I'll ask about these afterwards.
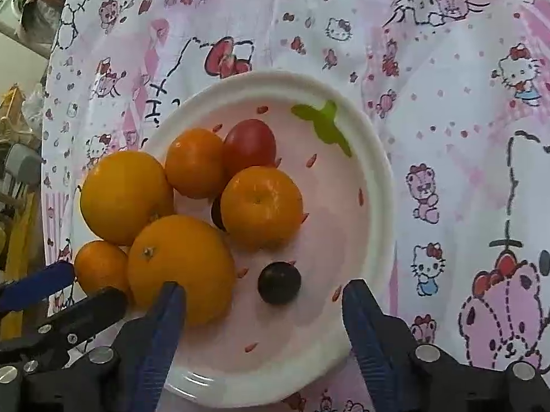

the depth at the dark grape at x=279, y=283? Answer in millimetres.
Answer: 170
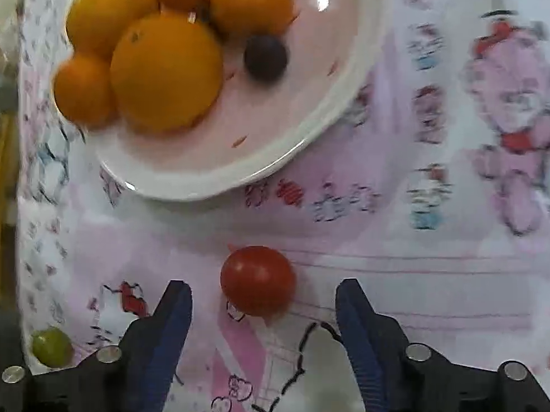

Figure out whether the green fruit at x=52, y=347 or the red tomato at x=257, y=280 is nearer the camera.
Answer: red tomato
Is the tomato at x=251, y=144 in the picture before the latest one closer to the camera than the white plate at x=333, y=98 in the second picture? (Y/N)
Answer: N.
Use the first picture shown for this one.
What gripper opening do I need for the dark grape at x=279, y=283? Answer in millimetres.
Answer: 23
